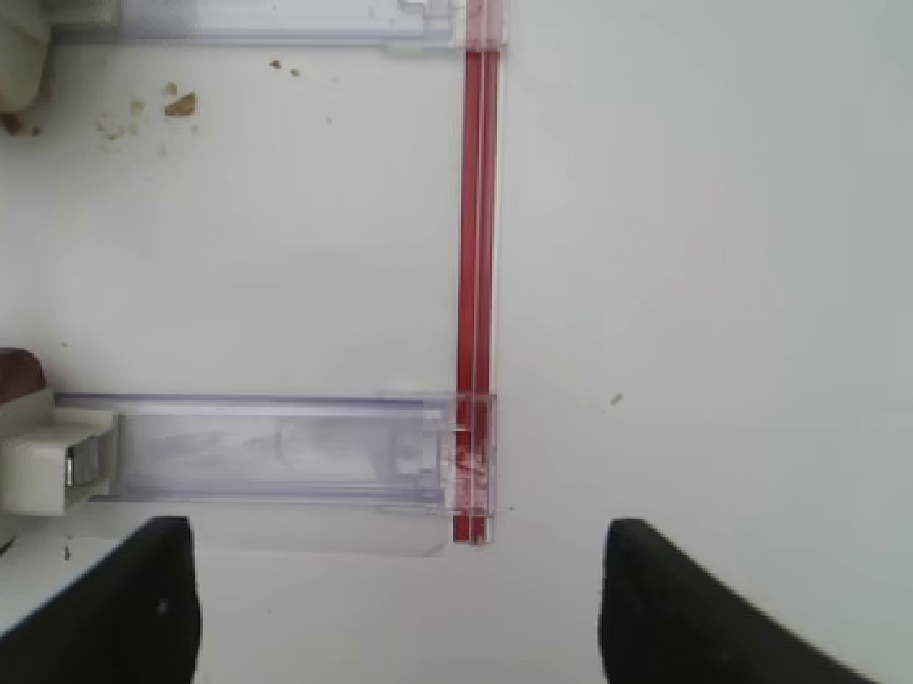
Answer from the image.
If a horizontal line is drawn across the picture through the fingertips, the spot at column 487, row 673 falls below it.
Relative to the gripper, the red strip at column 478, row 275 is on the right.
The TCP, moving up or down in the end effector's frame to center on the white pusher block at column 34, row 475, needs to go 0.029m down.
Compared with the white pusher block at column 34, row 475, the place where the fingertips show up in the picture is lower.
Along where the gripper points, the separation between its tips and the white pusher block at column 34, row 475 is 0.083m.
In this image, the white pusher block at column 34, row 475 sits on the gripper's left.
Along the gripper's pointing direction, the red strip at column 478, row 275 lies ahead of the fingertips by 0.136m.
